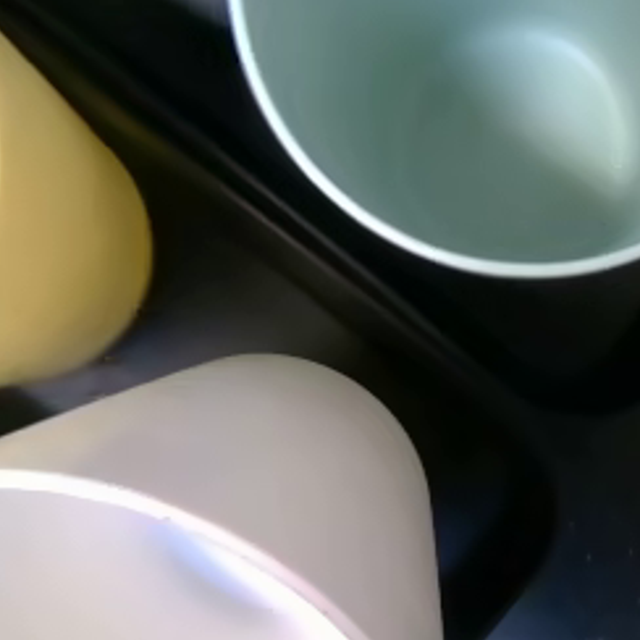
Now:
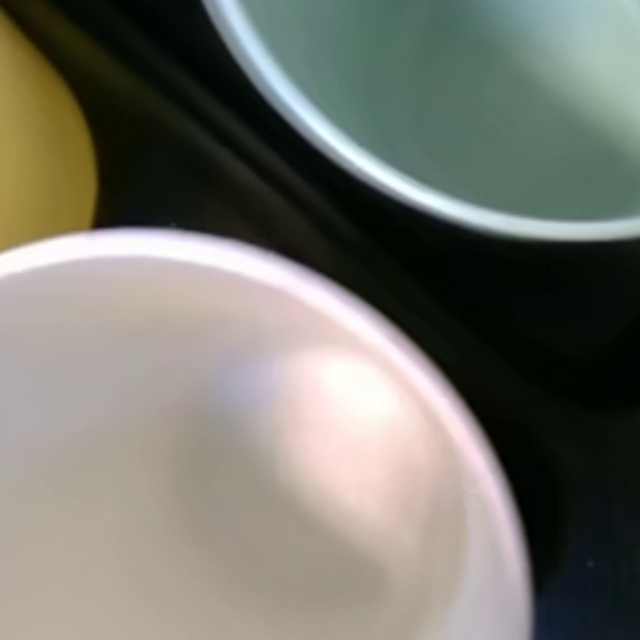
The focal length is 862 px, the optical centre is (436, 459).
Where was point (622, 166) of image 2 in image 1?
[593, 208]
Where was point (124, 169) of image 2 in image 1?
[168, 229]
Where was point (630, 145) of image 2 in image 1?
[604, 188]
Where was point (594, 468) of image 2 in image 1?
[585, 471]
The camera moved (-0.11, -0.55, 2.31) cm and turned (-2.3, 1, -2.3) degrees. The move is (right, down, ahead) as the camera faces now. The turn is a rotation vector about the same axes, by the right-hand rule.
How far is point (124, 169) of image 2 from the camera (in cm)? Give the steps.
In image 1: (168, 229)
Lens distortion: small
Corrected for the turn = (168, 229) rotated by (2.3, -1, 2.3) degrees = (158, 179)
Shift in x = 158 - 124 = 34 px
Pixels from centre = 158 - 436 = -278 px
Depth = (focal length · move right - pixels from centre · move ahead) / shift = (862 · (-0.11) - (-278) · 2.31) / 34 = (-94.82 - (-642.18)) / 34 = 547.36 / 34 = 16.1 cm
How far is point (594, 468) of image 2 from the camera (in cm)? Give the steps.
In image 1: (585, 471)
Lens distortion: small
Corrected for the turn = (585, 471) rotated by (2.3, -1, 2.3) degrees = (570, 442)
Shift in y = 442 - 468 = -26 px
Pixels from centre = 442 - 459 = -17 px
Depth = (focal length · move down - pixels from centre · move ahead) / shift = (862 · (-0.55) - (-17) · 2.31) / (-26) = (-474.1 - (-39.27)) / (-26) = -434.83 / (-26) = 16.7 cm
